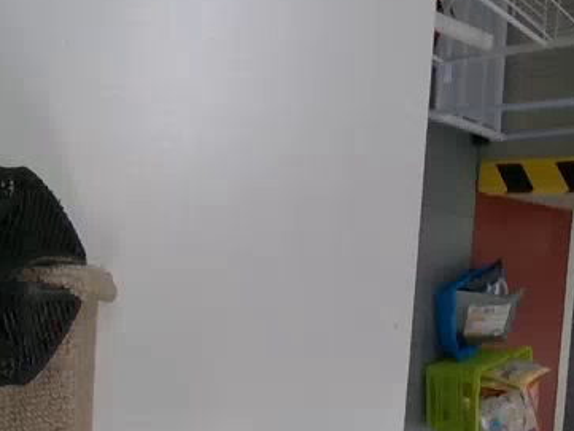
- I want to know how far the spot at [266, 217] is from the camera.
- I'd estimate 265 mm.
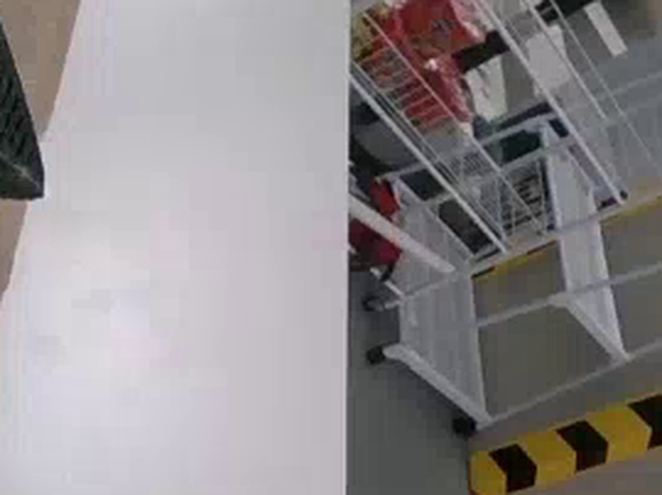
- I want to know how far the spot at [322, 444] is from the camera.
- I'd estimate 435 mm.
